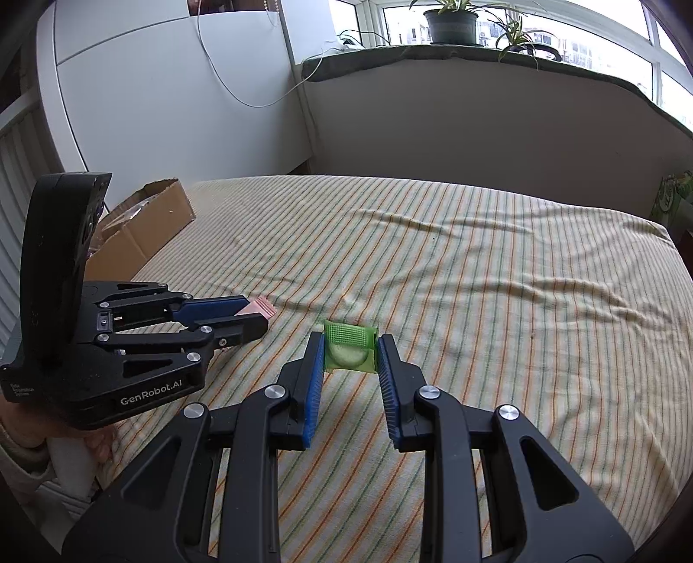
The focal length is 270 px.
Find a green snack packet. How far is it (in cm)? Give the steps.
Pixel: (350, 350)
Endpoints: (350, 324), (350, 369)
Size in the image = 369 − 324 = 45 px
Actual size ≈ 2.1 cm
Depth = focal length × actual size ÷ size in the image = 270 × 2.1 ÷ 45 = 12.6 cm
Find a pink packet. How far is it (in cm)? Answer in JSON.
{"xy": [260, 306], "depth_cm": 17.3}
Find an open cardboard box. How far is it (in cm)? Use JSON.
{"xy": [143, 225], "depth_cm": 24.7}
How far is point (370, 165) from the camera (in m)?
0.72
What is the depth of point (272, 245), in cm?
23.6
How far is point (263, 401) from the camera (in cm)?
7.3
